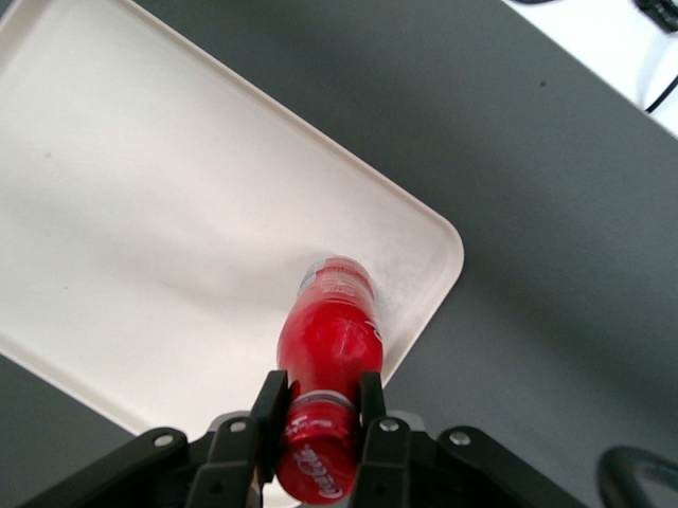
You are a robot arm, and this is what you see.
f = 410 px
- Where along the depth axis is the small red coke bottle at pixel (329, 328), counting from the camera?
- 168 millimetres
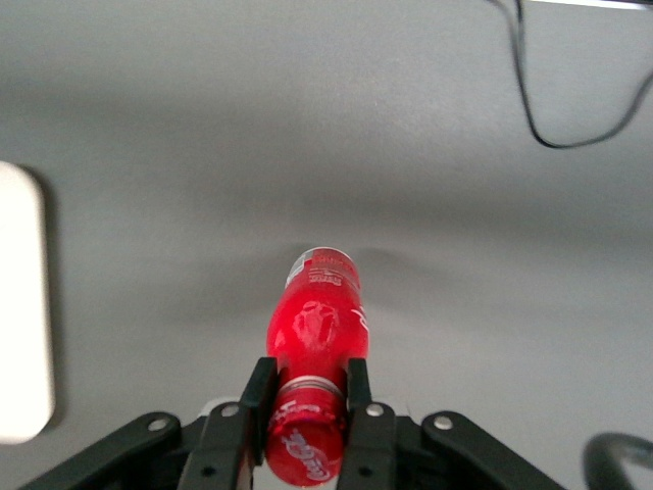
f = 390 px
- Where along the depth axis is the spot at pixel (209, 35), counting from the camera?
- 328 millimetres
